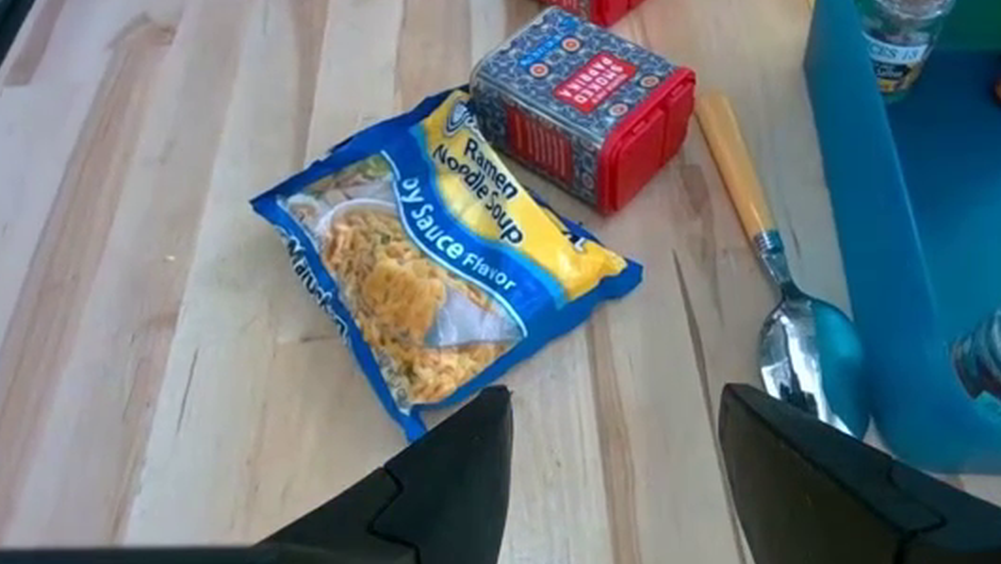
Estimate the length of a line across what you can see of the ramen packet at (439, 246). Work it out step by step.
Physical span ≈ 9.3 cm
Opposite edges: (334, 319), (525, 187)
Span in pixels = √((525 - 334)² + (319 - 187)²) = 232 px
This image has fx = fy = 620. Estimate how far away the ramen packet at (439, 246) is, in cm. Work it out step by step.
Depth = focal length · physical span / span in pixels = 620 · 9.3 / 232 = 24.9 cm
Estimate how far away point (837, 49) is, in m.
0.274
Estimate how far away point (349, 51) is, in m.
0.351
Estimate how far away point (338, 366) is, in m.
0.255
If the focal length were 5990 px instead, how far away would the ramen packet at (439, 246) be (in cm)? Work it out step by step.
Depth = focal length · physical span / span in pixels = 5990 · 9.3 / 232 = 240.1 cm
